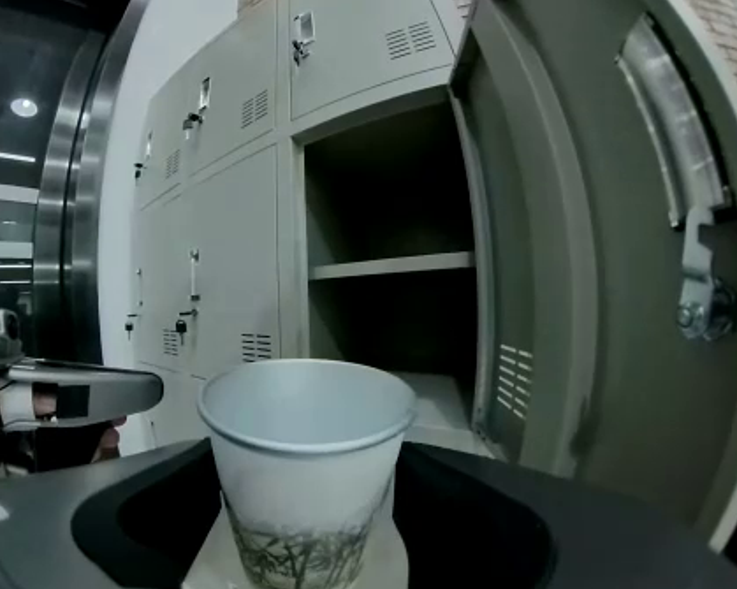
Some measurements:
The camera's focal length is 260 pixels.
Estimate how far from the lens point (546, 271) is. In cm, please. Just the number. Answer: 17.5
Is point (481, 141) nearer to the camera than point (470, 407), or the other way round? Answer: point (481, 141)
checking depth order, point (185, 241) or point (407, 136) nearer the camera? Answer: point (407, 136)
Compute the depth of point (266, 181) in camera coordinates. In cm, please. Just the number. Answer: 39.3
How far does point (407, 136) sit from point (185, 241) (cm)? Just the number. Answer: 47.0
